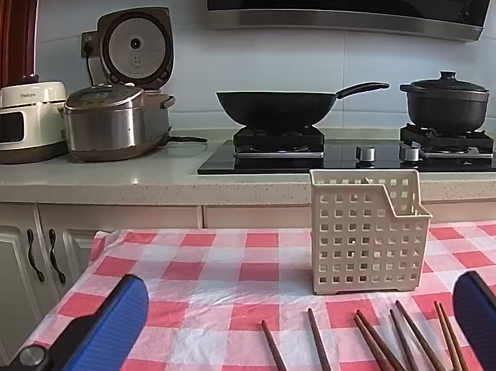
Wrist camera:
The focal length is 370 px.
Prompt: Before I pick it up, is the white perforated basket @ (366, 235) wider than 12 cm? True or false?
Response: true

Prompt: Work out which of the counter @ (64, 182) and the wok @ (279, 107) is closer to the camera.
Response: counter

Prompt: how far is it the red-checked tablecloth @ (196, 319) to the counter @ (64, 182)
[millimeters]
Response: 470

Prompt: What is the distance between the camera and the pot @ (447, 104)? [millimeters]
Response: 860

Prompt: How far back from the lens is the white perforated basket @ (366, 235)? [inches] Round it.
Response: 17

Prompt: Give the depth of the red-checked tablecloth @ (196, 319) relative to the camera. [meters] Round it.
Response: 0.39

